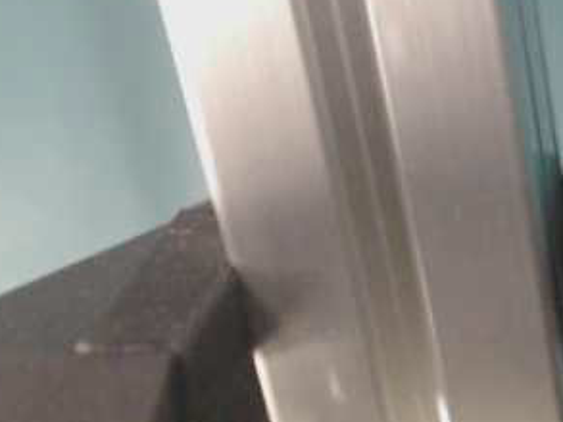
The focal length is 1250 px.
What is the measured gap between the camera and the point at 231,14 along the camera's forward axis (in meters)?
0.113

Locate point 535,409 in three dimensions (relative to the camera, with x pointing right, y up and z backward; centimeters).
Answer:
(2.5, -1.9, -12.1)

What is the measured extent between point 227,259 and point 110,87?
306mm

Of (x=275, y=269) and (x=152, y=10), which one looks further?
(x=152, y=10)

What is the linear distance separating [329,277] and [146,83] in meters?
0.302

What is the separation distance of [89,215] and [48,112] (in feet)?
0.127

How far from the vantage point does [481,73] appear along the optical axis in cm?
11.0

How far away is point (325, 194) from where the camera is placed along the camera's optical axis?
0.383ft

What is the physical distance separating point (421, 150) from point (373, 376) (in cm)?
2.4

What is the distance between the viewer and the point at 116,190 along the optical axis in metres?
0.434

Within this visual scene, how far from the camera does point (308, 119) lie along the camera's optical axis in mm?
115

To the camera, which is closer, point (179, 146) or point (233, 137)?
point (233, 137)

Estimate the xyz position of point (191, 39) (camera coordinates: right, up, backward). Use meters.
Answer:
(-0.008, 0.016, -0.114)

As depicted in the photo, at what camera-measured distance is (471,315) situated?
119 millimetres

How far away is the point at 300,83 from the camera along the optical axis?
0.113 metres

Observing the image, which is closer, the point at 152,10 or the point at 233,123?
the point at 233,123

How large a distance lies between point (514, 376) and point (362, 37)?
0.036 metres

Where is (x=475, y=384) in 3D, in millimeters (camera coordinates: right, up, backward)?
(19, -17, -121)

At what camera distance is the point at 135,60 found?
412 mm

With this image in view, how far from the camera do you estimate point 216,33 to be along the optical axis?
0.373 feet
